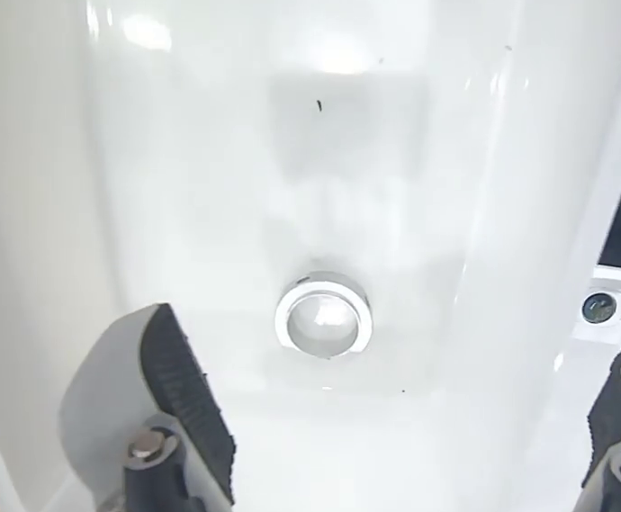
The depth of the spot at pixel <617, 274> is 51.2 centimeters.
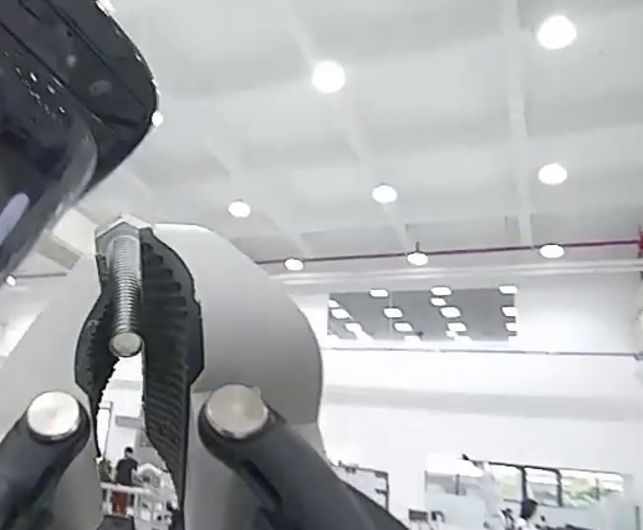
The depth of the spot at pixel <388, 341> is 792.0 centimeters.
